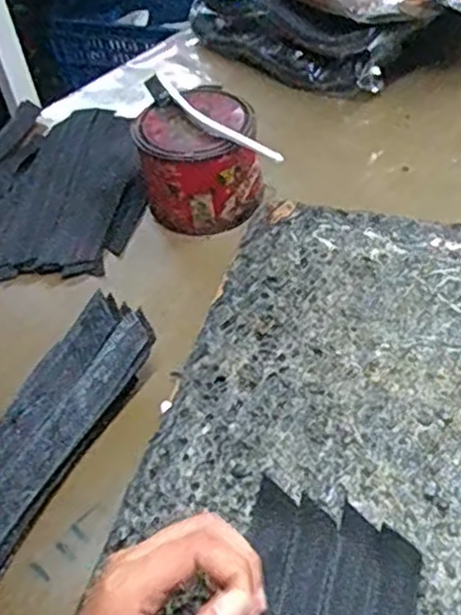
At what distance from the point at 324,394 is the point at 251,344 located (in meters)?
0.070

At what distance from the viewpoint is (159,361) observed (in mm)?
544

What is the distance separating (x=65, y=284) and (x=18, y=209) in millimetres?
94

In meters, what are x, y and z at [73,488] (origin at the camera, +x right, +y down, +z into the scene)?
(-0.101, 0.117, 0.489)

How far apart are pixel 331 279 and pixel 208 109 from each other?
7.40 inches

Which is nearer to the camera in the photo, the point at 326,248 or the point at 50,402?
the point at 50,402

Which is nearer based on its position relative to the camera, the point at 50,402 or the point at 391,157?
the point at 50,402

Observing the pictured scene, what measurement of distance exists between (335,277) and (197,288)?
0.113 m

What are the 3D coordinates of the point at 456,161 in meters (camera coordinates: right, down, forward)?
(0.226, -0.146, 0.682)

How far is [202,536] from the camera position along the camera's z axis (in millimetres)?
335

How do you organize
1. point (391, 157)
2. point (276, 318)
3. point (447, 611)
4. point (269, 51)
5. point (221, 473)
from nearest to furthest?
point (447, 611), point (221, 473), point (276, 318), point (391, 157), point (269, 51)

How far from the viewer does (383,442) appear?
0.468 m

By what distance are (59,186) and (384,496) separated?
40.9cm

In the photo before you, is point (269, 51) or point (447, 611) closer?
point (447, 611)

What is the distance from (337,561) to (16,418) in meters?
0.229

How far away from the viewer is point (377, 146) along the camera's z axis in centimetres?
72.6

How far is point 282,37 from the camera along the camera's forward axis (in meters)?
0.777

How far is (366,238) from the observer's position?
1.968 feet

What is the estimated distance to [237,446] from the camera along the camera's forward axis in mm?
481

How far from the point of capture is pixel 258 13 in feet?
2.593

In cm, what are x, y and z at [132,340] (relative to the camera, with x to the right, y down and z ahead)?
(-6.8, 2.2, 51.8)

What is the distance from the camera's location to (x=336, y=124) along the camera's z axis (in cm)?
75.3

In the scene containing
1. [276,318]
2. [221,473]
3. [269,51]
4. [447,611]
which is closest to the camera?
[447,611]
